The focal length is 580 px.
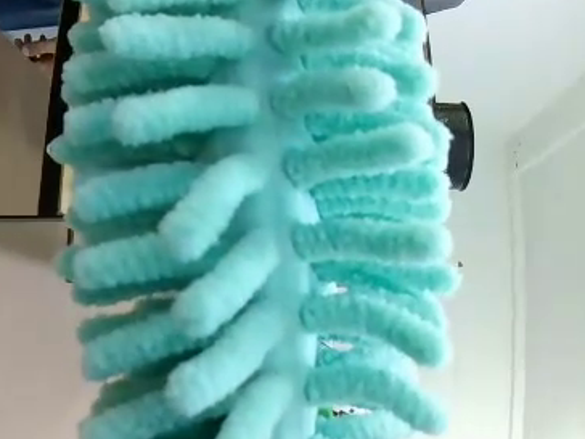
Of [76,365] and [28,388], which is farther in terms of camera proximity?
[76,365]

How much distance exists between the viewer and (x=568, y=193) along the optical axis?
116.06 inches

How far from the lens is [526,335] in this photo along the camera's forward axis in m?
3.402

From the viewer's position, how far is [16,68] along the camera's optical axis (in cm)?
55.0

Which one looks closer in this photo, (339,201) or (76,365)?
(339,201)

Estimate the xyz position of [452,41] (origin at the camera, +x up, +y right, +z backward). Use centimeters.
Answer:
(83.5, 76.4, -259.6)

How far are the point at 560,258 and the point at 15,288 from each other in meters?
3.062

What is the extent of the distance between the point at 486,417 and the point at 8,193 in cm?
341.9

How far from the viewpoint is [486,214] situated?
3569 mm

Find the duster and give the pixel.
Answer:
[249,177]

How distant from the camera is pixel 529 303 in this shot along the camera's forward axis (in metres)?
3.382

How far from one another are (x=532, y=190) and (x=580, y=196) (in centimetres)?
53.7

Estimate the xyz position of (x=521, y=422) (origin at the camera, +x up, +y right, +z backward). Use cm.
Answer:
(-123.9, 147.2, -333.4)

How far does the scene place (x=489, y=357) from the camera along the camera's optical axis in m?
3.415

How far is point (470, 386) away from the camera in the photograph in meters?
3.385

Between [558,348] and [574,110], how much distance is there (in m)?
1.299

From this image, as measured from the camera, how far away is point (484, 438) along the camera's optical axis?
3.325 metres
